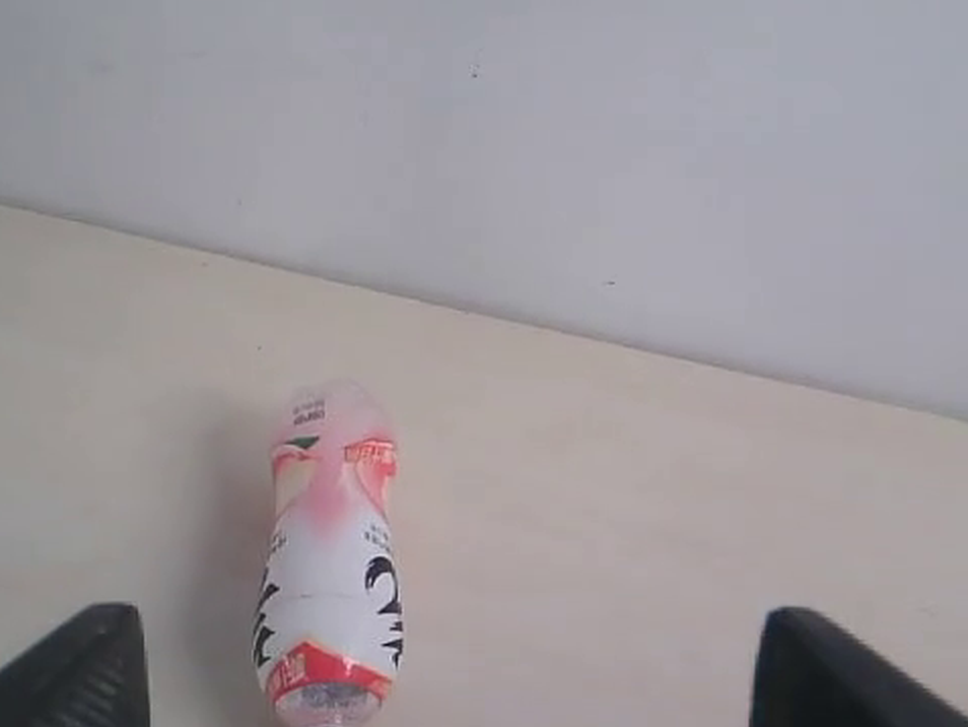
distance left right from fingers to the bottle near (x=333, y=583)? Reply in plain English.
Taken left-right from the claw, the bottle near (x=333, y=583) is located 0.049 metres to the left.
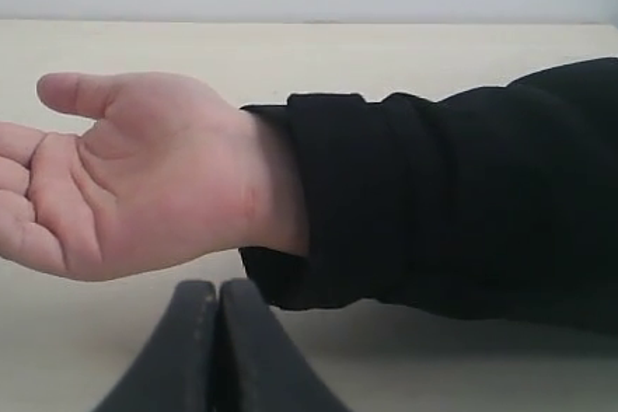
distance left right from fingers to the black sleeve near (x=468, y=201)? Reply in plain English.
Taken left-right from the claw, the black sleeve near (x=468, y=201) is located 0.096 metres to the right.
